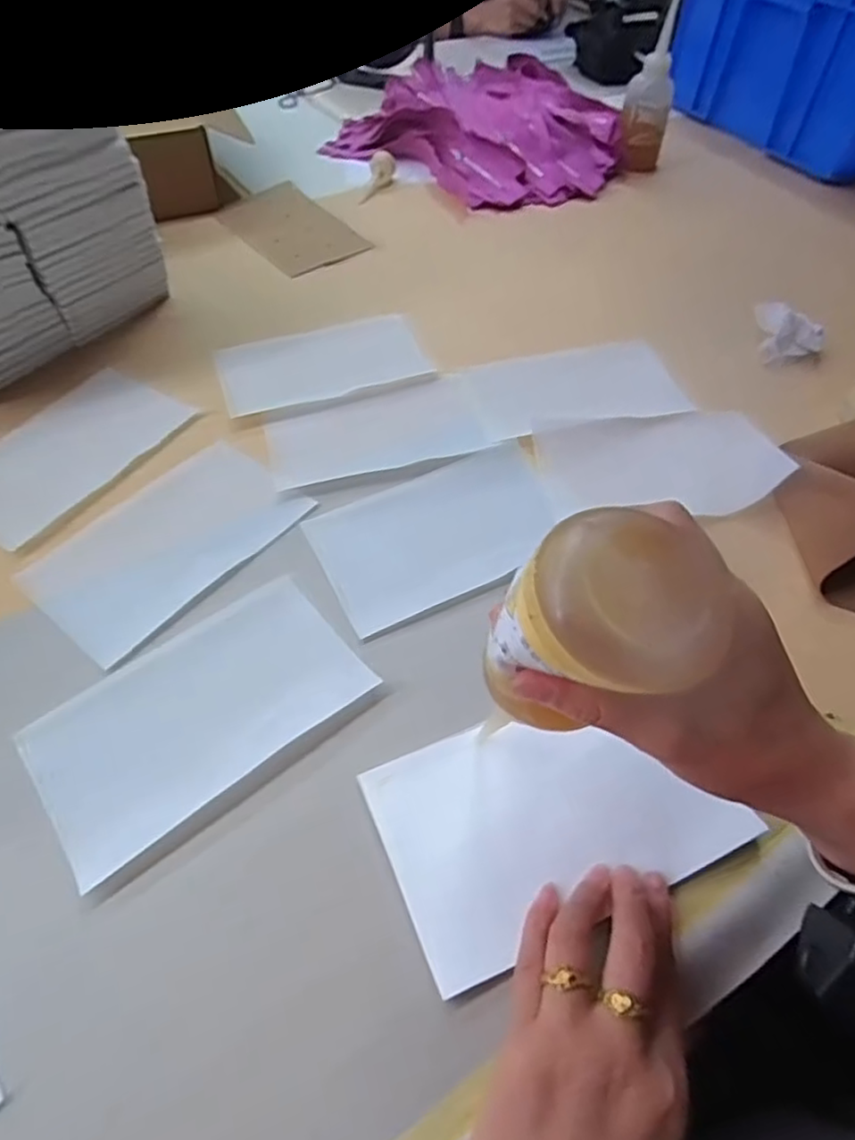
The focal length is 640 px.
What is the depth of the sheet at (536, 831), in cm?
33.4
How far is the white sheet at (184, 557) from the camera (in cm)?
44.7
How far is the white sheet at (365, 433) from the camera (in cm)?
51.5
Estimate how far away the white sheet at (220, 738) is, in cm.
37.4
